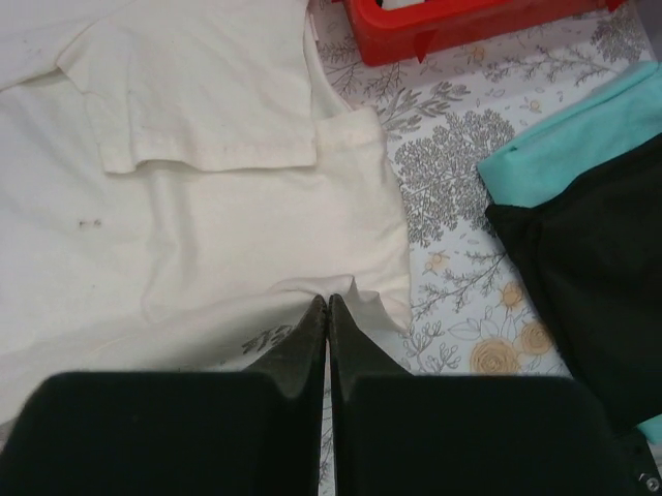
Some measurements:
Quick one: depth of the spot at pixel column 107, row 329?
11.7 in

From where the camera stands, is the spot at pixel column 518, row 140 or the spot at pixel column 529, row 406 closer?
the spot at pixel column 529, row 406

How do the spot at pixel column 73, row 111 and the spot at pixel column 363, row 22 compare, which is closer to the camera?
the spot at pixel column 363, row 22

i need the depth for the spot at pixel column 221, row 101
12.6 in

Tell me how far into the scene the spot at pixel column 598, row 86 sits, measured from the camera.
13.5 in

What is the Euclidean distance between the spot at pixel column 73, row 111 and the spot at pixel column 221, row 101?
4.5 in

